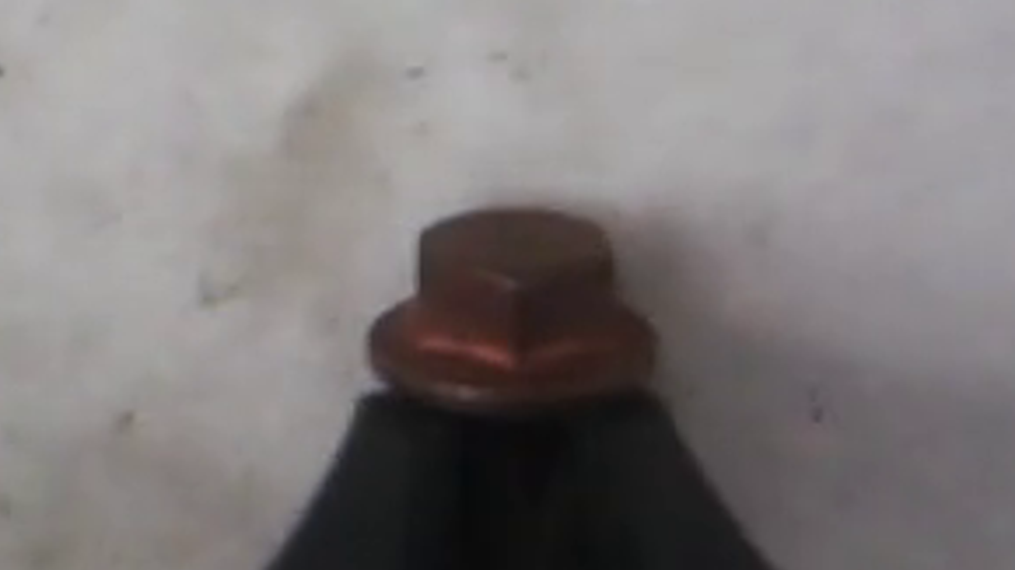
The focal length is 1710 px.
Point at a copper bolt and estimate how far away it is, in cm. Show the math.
Position in the image: (509, 305)
Endpoints: (393, 309), (635, 309)
Apparent size = 635 − 393 = 242 px
Real size ≈ 1.6 cm
Distance from the camera = focal length × real size ÷ apparent size = 1710 × 1.6 ÷ 242 = 11.3 cm
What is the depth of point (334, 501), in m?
0.099
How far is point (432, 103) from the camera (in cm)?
12.8
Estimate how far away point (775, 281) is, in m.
0.127
